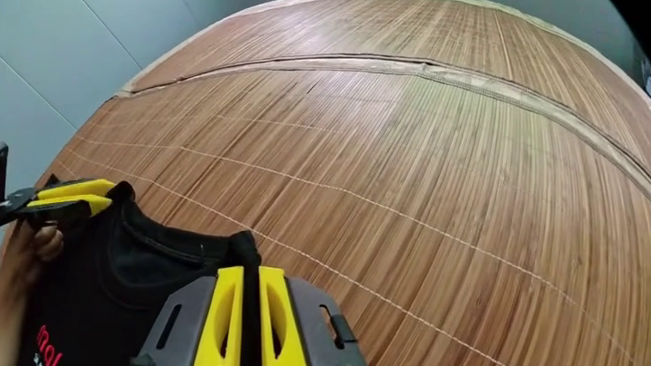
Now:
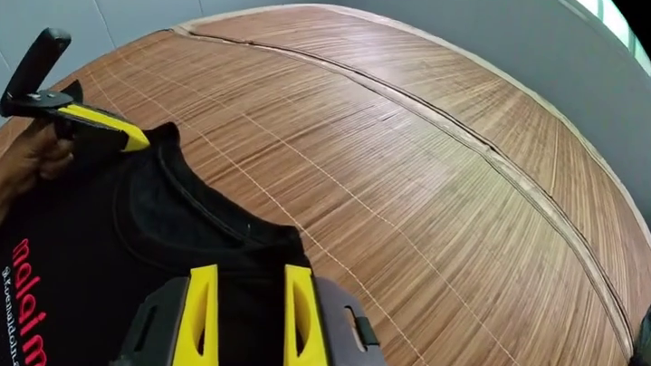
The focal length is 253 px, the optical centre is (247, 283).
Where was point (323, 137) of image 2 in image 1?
[255, 135]
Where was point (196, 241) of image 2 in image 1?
[166, 276]
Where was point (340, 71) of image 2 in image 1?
[261, 66]
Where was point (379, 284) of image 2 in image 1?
[338, 253]
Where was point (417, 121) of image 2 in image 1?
[342, 76]
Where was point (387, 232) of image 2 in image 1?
[333, 197]
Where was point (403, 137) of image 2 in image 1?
[331, 97]
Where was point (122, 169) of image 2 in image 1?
[99, 235]
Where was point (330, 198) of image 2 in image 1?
[270, 189]
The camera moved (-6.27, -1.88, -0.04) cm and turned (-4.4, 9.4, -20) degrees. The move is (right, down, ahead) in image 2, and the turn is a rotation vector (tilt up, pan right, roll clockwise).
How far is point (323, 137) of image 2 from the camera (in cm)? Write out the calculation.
Same point in image 1: (255, 135)
Lens distortion: too large to triangulate
Depth: about 27.1 cm
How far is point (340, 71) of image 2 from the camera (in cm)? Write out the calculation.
Same point in image 1: (261, 66)
Lens distortion: too large to triangulate
Depth: about 35.4 cm
